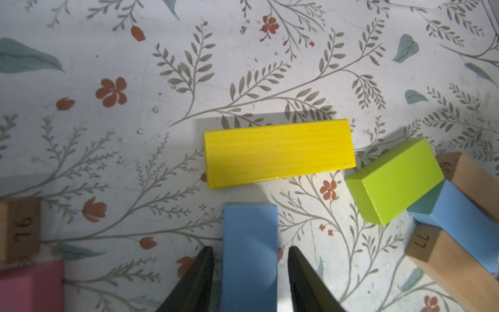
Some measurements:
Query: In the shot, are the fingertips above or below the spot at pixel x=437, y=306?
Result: Above.
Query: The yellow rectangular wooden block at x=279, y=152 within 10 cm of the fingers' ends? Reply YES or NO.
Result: YES.
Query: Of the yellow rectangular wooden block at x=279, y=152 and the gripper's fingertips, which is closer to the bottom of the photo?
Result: The gripper's fingertips.
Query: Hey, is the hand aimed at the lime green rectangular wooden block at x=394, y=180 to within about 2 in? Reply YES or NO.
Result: NO.
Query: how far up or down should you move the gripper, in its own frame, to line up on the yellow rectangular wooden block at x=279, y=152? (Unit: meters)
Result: Up 0.044 m.
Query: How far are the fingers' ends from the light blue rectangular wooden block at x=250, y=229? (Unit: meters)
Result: 0.015 m.
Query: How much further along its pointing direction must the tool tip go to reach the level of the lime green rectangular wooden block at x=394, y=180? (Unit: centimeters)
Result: 3.0 cm.
